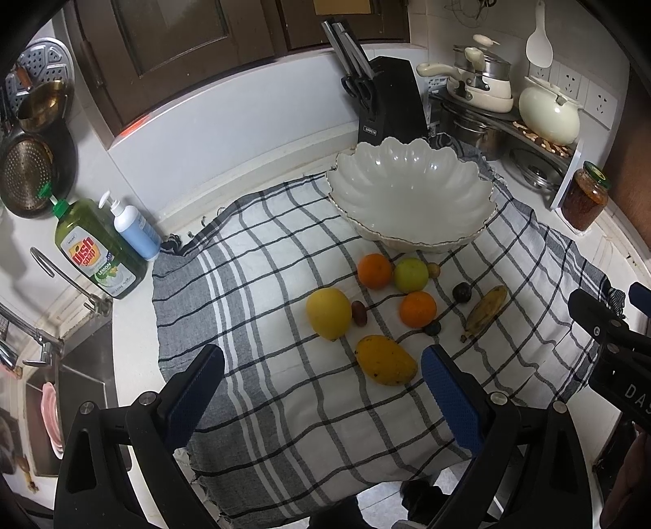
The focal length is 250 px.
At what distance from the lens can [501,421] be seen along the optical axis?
0.05 metres

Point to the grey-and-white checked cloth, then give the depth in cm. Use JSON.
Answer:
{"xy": [284, 407], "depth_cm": 27.4}

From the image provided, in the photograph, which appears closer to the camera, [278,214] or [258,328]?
[258,328]

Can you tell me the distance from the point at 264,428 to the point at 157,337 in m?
0.25

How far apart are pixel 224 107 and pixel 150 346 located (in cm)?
45.7

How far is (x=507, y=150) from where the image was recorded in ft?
1.54

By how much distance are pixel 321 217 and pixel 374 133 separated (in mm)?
231

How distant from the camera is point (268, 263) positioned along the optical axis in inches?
15.67

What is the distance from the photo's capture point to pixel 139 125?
309mm

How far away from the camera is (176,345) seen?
13.20 inches

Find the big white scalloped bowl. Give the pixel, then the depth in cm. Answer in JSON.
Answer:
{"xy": [411, 195], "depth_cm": 42.9}

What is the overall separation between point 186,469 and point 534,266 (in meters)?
0.62

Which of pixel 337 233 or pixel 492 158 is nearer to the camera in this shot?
pixel 337 233

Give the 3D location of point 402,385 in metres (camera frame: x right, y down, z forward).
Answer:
(0.095, 0.130, 0.268)

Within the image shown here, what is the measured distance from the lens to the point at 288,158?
512mm

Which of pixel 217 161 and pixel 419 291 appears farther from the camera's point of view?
pixel 217 161

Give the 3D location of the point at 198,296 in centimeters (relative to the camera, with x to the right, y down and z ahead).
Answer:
(-20.9, 3.3, 38.4)

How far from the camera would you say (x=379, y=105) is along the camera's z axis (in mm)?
398

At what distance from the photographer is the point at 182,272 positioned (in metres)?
0.42
